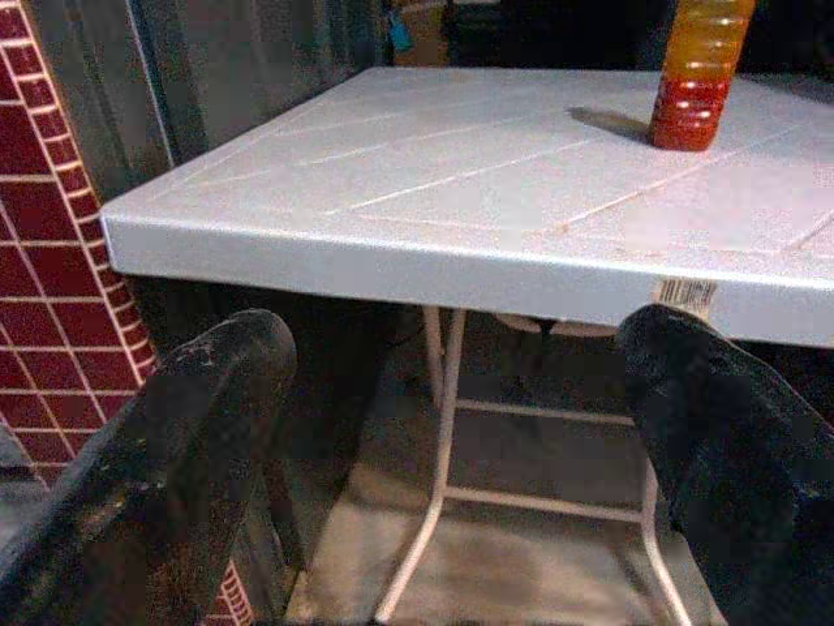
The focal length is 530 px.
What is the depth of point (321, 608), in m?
0.832
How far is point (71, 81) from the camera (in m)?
0.335
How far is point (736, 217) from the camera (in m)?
0.363
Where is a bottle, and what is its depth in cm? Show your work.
Pixel: (710, 26)
Edge pixels: (664, 63), (731, 80)
Size in pixels = √((731 − 664)² + (80 − 63)²) = 69 px
Real size ≈ 5.7 cm
Distance from the camera = focal length × real size / size in pixels = 530 × 5.7 / 69 = 43.8 cm
